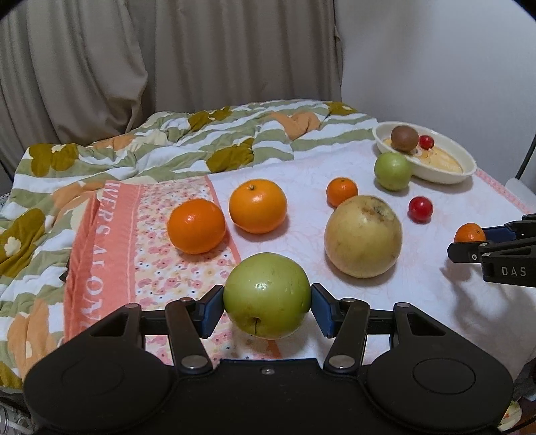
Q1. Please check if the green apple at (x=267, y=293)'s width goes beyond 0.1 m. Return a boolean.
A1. false

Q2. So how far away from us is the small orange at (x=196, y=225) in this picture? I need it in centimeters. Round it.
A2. about 22 cm

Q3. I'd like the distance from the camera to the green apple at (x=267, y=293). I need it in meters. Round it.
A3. about 0.13 m

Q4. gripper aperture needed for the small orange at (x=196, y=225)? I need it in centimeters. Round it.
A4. about 6 cm

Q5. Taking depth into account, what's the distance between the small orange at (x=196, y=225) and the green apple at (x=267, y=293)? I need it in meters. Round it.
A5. about 0.12 m

